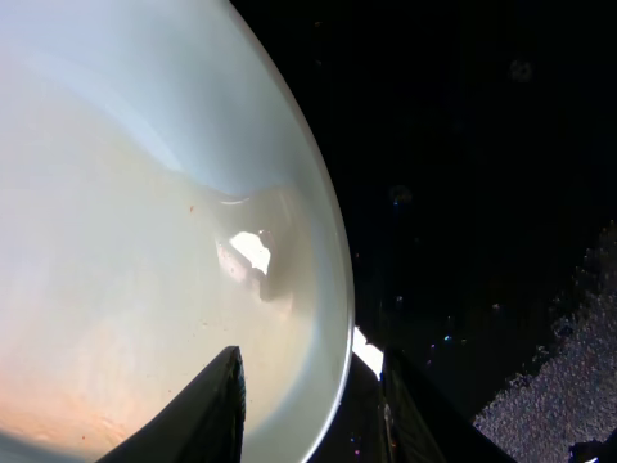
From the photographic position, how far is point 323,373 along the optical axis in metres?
0.118

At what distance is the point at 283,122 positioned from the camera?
0.093 m

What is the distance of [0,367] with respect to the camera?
140mm

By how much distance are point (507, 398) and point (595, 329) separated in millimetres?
30

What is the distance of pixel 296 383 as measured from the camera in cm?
12.1

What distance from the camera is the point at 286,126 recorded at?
0.306 feet

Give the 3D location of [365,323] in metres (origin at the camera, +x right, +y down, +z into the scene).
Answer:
(0.015, 0.025, 0.112)

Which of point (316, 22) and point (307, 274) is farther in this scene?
point (307, 274)

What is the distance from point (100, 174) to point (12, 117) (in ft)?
0.086

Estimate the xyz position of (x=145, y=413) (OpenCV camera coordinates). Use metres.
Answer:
(-0.054, 0.060, 0.137)

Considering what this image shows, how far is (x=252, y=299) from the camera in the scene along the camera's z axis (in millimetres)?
113

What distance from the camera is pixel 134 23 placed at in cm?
8.9

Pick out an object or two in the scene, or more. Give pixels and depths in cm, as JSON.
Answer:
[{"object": "plate", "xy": [94, 232], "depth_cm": 11.3}]

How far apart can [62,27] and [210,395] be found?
86mm

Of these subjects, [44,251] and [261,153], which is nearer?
[261,153]

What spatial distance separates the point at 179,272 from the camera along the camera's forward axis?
114 mm
